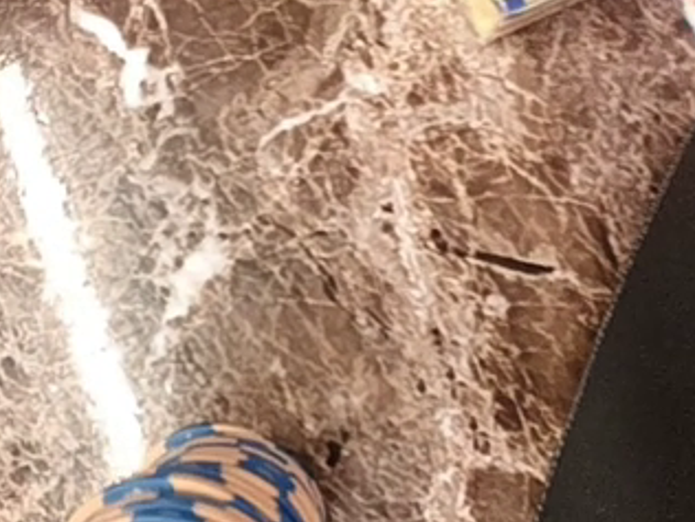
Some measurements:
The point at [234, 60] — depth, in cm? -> 14.8 centimeters
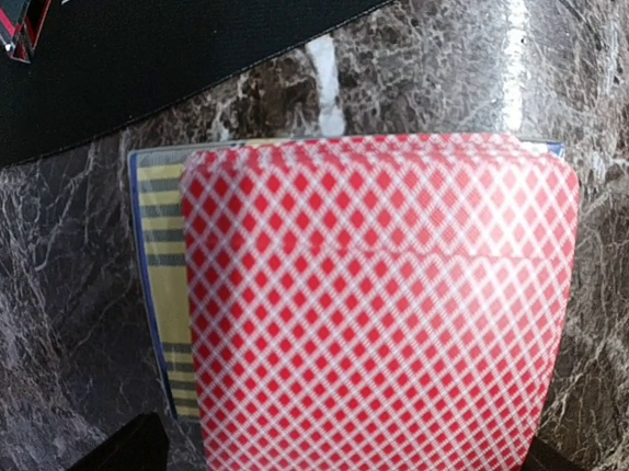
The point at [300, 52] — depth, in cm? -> 8.1 centimeters
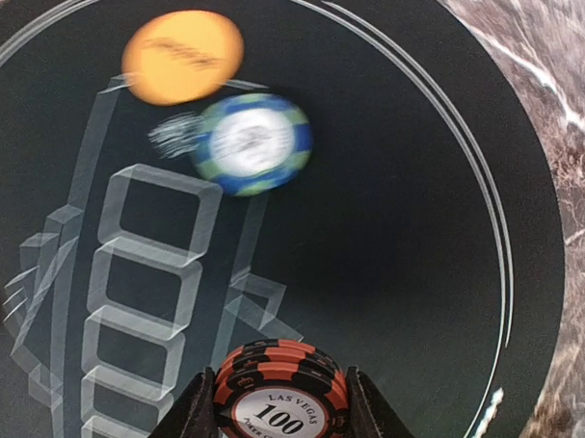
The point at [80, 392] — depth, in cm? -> 13.4 centimeters
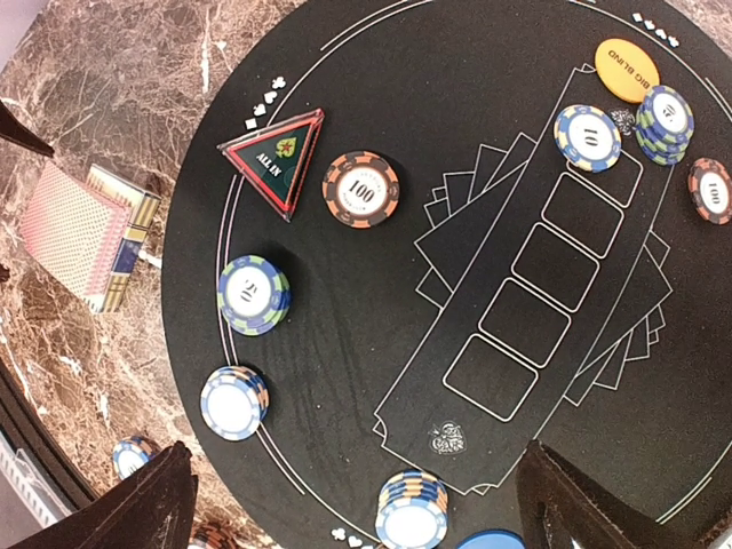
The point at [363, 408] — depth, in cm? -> 21.1 centimeters
